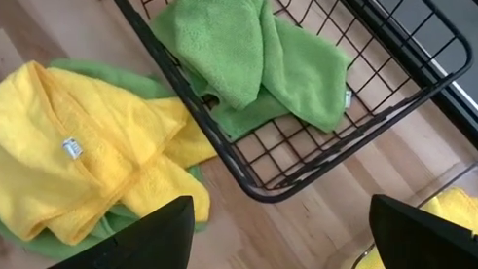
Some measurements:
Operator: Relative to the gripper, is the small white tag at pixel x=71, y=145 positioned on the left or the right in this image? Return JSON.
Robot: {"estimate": "left"}
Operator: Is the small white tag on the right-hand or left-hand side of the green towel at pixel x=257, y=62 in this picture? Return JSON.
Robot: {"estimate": "left"}
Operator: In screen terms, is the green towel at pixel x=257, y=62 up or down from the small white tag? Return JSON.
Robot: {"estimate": "up"}
